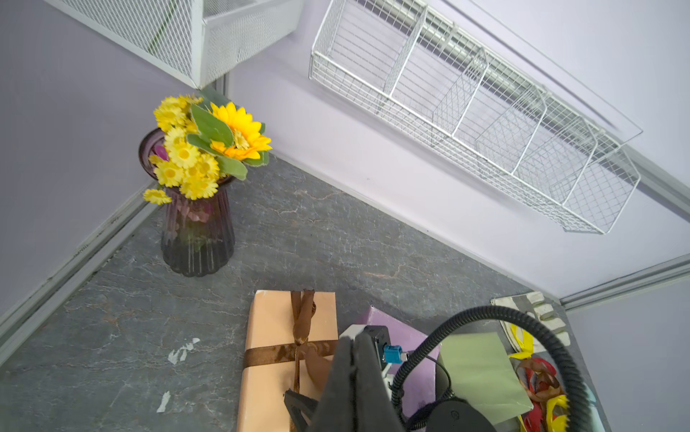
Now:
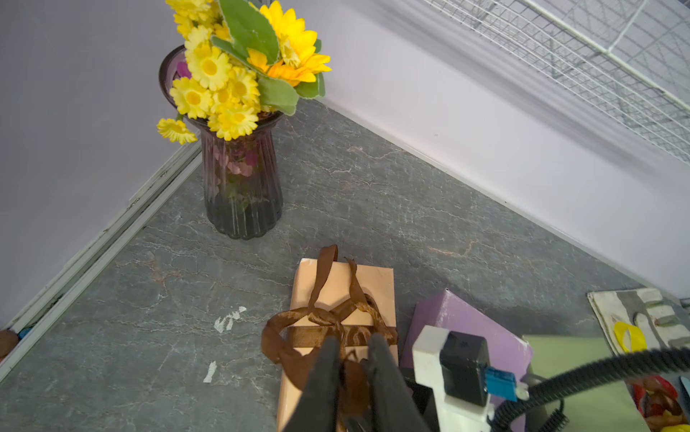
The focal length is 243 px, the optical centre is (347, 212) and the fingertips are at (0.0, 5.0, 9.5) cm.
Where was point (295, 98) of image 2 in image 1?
[244, 171]
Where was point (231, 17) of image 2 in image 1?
[199, 119]
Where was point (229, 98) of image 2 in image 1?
[197, 173]
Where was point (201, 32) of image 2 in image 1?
[178, 131]
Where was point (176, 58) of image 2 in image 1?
[152, 138]
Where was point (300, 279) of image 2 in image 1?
[255, 308]
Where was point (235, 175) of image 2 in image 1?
[194, 222]
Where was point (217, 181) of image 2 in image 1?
[176, 227]
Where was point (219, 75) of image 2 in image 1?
[190, 158]
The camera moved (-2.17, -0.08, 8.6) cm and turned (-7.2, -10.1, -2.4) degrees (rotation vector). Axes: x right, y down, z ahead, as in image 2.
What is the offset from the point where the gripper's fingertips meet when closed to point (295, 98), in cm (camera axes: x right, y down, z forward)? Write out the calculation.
Match in image 1: (244, 171)
Lens distortion: small, but non-square pixels can throw off triangulation
Estimated depth ≈ 16.8 cm
Right of the camera ≈ -3.6 cm
Down from the camera ≈ -7.4 cm
Offset = (right, down, depth) - fingertips = (-3.6, -7.4, 16.8) - (0.0, 5.0, 9.5) = (-3.6, -12.4, 7.3) cm
Would closing now pinch that exact spot? no
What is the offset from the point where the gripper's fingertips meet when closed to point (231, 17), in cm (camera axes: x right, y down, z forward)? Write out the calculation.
Match in image 1: (199, 119)
Lens distortion: small
Corrected for the turn = (199, 119) rotated by (7.2, 10.1, 2.4) degrees = (251, 87)
Disparity in y = 87 - 17 = 70 px
Pixels from centre = 87 - 212 = -125 px
Depth = (focal length × move down - pixels from centre × move ahead) / disparity = (243 × (-0.08) - (-125) × 8.6) / 70 = (-19.44 - (-1075)) / 70 = 1055.56 / 70 = 15.1 cm
Right of the camera ≈ -7.3 cm
Down from the camera ≈ -11.4 cm
Offset = (right, down, depth) - fingertips = (-7.3, -11.4, 15.1) - (0.0, 5.0, 9.5) = (-7.3, -16.4, 5.6) cm
Would closing now pinch that exact spot? no
